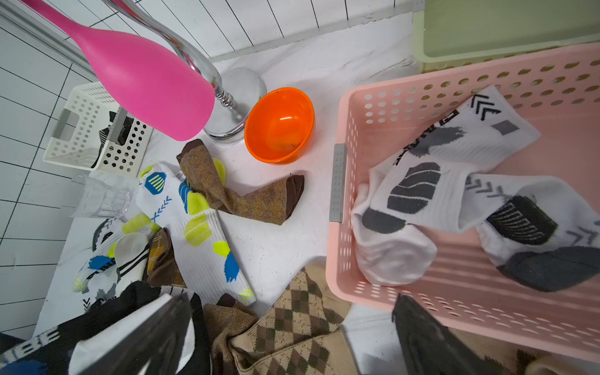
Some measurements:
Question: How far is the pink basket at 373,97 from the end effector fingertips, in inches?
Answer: 9.0

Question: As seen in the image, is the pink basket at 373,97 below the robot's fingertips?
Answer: no

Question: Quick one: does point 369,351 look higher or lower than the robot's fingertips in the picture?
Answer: lower

